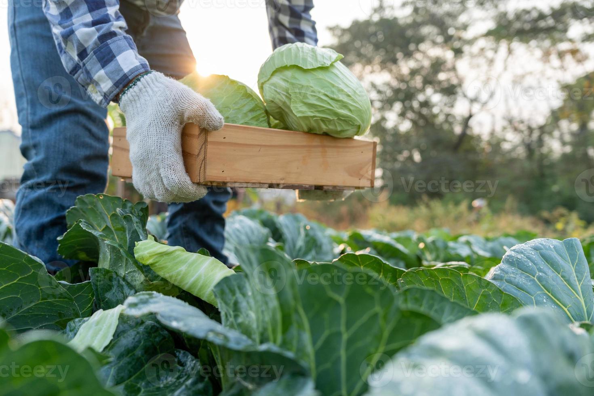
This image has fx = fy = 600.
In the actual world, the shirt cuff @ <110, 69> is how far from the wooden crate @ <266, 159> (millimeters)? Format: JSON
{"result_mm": 247}
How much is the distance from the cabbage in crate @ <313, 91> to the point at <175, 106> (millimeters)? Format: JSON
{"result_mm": 211}
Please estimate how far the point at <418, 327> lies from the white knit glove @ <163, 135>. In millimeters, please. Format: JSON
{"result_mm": 468}
